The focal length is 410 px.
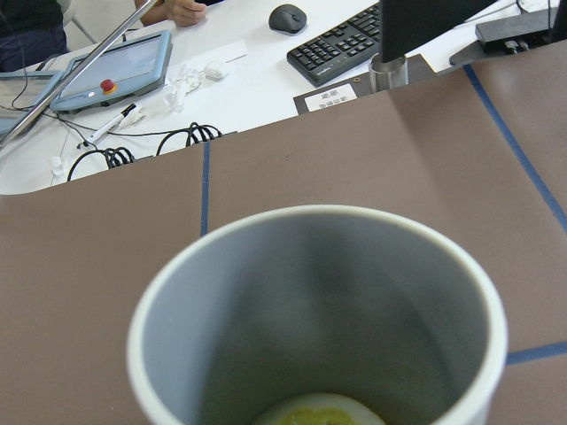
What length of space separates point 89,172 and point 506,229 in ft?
2.482

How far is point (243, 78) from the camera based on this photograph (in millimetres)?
899

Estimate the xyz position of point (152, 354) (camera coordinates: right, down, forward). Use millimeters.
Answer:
(-34, 37, 107)

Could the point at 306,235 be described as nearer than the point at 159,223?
Yes

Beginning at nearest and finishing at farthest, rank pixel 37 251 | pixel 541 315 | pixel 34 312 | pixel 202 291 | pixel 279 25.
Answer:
pixel 202 291, pixel 541 315, pixel 34 312, pixel 37 251, pixel 279 25

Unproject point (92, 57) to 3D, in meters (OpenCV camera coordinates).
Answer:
(-0.473, -0.377, 1.007)

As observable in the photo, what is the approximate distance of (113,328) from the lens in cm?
48.8

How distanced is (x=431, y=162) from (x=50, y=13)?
4.841 ft

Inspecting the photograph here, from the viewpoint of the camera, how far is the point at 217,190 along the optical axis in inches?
22.73

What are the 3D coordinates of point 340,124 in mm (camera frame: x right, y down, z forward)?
(81, -126, 594)

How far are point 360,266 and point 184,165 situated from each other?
0.535 m

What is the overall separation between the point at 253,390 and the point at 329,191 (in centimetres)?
39.5

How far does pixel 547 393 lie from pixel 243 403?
0.315 meters

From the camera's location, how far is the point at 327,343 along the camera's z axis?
147mm

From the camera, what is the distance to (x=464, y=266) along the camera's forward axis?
0.353 ft

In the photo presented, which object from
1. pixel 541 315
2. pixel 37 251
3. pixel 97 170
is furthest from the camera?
pixel 97 170

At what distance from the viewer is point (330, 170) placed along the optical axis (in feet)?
1.792

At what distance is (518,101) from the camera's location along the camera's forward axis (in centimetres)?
53.3

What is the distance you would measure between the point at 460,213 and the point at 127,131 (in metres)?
0.713

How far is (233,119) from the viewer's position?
0.824 m

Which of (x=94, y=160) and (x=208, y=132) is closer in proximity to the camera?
(x=208, y=132)

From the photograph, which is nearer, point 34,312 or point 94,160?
point 34,312

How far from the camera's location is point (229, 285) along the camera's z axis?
129 millimetres
